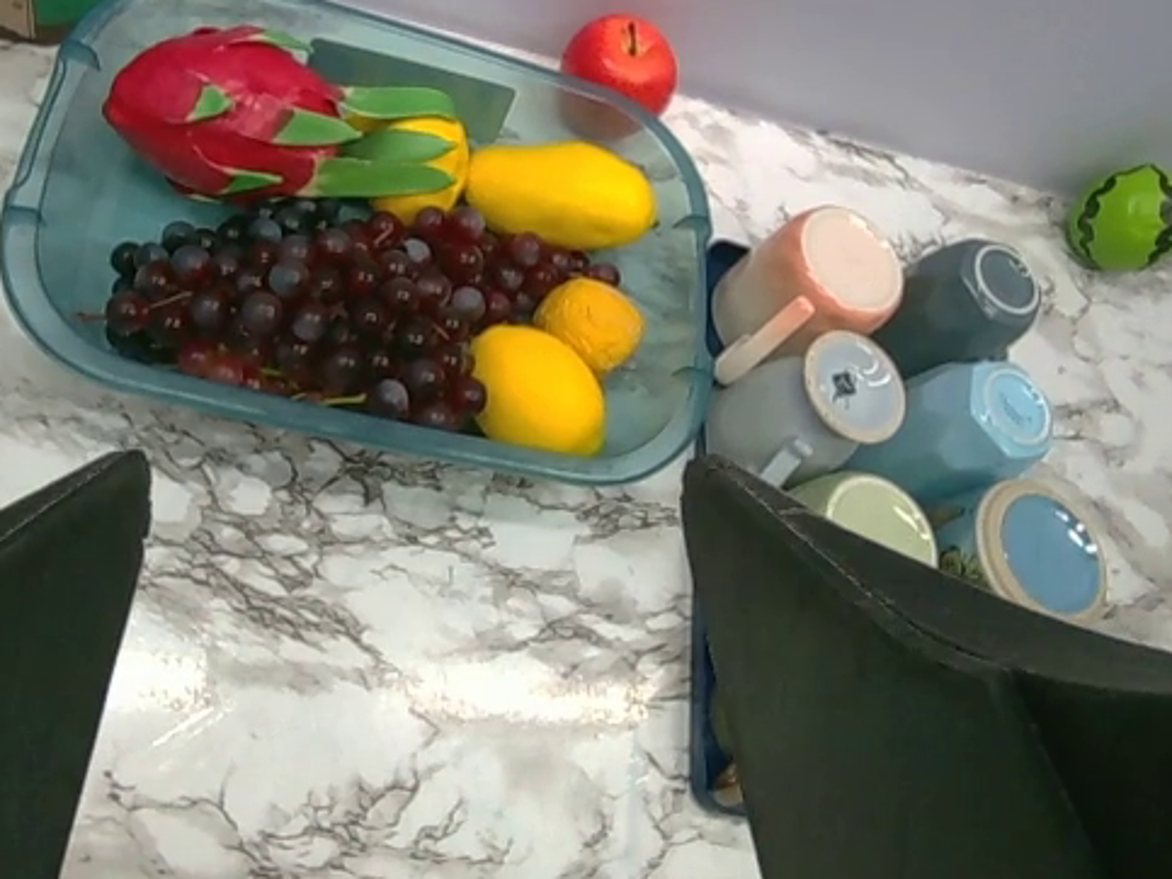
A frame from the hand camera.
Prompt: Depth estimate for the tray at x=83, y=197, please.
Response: 524 mm

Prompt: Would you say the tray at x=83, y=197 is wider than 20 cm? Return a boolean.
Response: true

